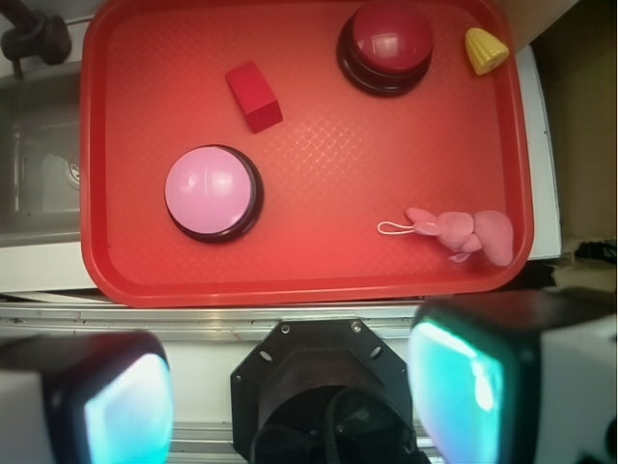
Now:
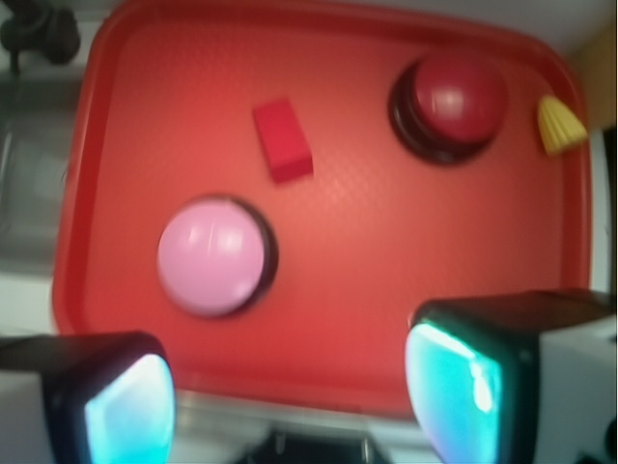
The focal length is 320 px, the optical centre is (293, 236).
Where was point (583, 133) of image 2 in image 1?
[506, 52]
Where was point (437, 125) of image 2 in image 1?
[376, 61]
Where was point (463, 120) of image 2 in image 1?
[398, 55]
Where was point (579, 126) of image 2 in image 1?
[501, 46]
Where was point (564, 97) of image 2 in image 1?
[487, 25]
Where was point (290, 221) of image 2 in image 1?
[269, 160]
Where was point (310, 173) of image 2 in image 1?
[280, 119]
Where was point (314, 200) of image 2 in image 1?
[286, 140]
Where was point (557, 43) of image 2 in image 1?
out of view
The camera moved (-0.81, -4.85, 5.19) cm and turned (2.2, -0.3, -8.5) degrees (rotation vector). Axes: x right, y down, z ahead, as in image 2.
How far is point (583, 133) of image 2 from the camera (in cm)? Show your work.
In image 1: (506, 52)
Lens distortion: too large to triangulate
Depth by eye ≈ 22.3 cm
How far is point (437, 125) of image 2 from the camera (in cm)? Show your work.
In image 1: (376, 61)
Lens distortion: small
Corrected for the turn = (376, 61) rotated by (-2.2, 0.3, 8.5) degrees = (400, 90)
Disparity in x = 400 - 437 = -37 px
Pixels from centre = 400 - 293 = 107 px
Depth = (focal length × move right - pixels from centre × move ahead) / disparity = (320 × (-0.81) - 107 × 5.19) / (-37) = (-259.2 - 555.33) / (-37) = -814.53 / (-37) = 22.0 cm
